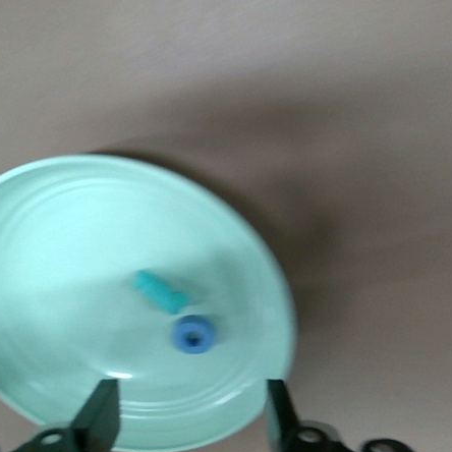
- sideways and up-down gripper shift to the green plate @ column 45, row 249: Left 9 cm; up 6 cm
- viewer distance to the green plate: 22 cm
